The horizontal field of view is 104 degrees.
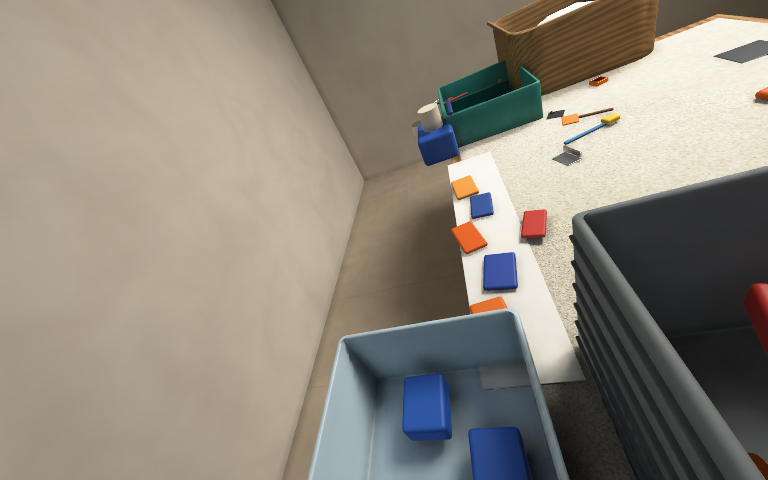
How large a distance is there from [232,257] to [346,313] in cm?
82.7

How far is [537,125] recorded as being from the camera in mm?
1257

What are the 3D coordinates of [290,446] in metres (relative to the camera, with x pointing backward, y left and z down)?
(-1.453, 0.451, 0.996)

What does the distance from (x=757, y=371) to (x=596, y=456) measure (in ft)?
0.88

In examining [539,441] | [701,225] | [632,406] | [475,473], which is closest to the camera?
[632,406]

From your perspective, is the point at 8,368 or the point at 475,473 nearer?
the point at 475,473

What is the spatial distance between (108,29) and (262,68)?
3.314ft

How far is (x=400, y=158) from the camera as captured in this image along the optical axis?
3195 millimetres

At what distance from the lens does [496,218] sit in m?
0.93

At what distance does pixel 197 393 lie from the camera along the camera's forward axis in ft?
3.65

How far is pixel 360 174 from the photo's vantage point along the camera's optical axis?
3.34 meters

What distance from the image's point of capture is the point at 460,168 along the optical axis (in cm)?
124.2

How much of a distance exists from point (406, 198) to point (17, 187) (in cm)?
229.0

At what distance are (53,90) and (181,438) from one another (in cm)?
119.4

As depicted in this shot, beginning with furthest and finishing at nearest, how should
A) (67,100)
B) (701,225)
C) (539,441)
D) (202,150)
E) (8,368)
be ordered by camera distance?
(202,150) → (67,100) → (8,368) → (539,441) → (701,225)

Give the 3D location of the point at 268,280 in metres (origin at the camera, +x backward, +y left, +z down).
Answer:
(-1.600, 0.613, 0.215)

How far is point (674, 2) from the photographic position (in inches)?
87.21

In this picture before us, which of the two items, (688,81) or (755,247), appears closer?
(755,247)

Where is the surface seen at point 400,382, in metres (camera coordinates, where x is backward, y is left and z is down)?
(-0.666, -0.036, 0.315)

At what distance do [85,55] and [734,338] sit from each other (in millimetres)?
1881

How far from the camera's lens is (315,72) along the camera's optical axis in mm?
2732

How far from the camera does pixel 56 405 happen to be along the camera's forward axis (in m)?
0.78
